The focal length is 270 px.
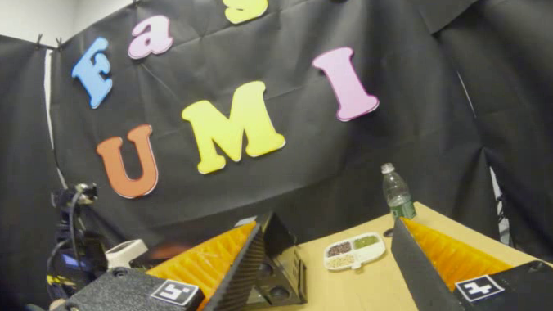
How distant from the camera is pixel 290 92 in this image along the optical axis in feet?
3.16

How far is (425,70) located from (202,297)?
104.7 cm

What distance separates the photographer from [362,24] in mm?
898

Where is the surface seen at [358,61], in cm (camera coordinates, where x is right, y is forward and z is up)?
(30.7, 90.4, 40.3)

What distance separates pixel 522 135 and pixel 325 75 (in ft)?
2.47

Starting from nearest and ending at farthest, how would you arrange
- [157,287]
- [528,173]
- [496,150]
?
[157,287], [528,173], [496,150]

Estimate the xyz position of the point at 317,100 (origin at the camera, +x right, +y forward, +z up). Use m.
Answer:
(0.149, 0.934, 0.229)

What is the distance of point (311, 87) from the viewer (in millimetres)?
943

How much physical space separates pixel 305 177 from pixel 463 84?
0.72 m

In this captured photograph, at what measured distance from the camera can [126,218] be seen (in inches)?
39.54

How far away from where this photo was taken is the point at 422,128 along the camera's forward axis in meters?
0.85

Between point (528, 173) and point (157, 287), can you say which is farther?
point (528, 173)

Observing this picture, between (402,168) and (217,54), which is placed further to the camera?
(217,54)

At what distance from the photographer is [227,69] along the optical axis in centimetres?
100.0

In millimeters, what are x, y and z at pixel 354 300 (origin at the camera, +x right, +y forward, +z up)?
(135, 431, -335)

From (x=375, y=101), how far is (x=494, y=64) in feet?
1.52

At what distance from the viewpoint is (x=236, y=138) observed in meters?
0.98

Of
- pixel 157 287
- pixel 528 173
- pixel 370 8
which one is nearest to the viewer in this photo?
pixel 157 287

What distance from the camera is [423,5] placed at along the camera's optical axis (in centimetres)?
77.8

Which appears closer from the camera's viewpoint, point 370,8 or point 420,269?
point 420,269

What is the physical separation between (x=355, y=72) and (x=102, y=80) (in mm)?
1164

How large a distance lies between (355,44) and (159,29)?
90.9 cm

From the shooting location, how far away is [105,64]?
1.01 metres
